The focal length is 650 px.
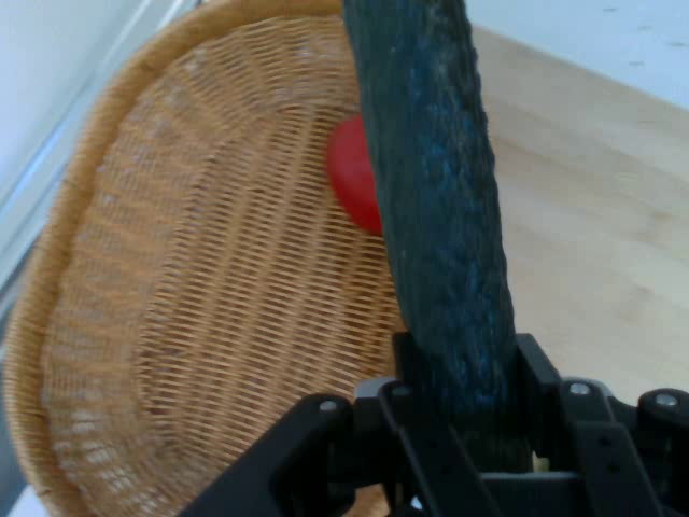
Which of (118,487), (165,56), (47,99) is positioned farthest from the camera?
(47,99)

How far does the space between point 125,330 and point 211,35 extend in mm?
207

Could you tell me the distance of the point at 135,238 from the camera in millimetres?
444

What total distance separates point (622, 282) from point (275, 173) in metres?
0.234

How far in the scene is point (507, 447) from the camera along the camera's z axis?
6.14 inches

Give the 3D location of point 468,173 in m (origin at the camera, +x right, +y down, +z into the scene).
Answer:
(0.029, -0.019, 0.151)

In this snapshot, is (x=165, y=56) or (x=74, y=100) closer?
(x=165, y=56)

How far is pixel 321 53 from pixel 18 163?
0.942ft

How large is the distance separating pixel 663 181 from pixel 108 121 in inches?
14.01

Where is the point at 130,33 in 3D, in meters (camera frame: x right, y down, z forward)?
(-0.188, -0.197, 0.577)

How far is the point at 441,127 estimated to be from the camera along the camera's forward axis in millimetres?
148

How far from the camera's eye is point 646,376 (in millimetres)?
375

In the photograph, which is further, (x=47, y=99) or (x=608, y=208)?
(x=47, y=99)

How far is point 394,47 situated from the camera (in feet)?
0.487

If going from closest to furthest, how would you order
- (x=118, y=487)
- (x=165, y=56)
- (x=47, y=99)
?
(x=118, y=487) < (x=165, y=56) < (x=47, y=99)

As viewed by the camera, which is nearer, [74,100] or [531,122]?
[531,122]

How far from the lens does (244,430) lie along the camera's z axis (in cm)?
40.1

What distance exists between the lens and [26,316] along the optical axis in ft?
1.317

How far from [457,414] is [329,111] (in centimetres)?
33.4

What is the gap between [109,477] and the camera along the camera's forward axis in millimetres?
388

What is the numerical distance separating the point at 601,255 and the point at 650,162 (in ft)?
0.223

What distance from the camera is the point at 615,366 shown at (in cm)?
38.1

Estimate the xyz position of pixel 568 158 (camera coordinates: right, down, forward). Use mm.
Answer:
(144, -64, 422)
